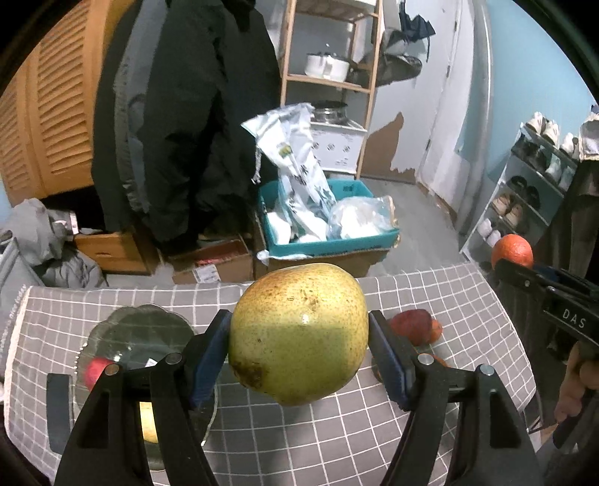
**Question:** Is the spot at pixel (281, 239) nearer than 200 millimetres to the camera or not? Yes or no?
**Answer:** No

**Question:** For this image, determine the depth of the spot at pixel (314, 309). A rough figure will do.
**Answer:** Approximately 90 millimetres

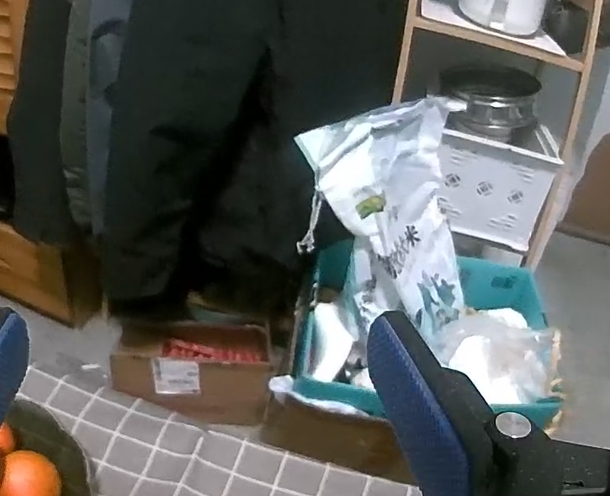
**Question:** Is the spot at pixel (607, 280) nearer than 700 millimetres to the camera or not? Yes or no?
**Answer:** No

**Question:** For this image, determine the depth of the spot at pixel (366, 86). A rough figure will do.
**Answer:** Approximately 704 millimetres

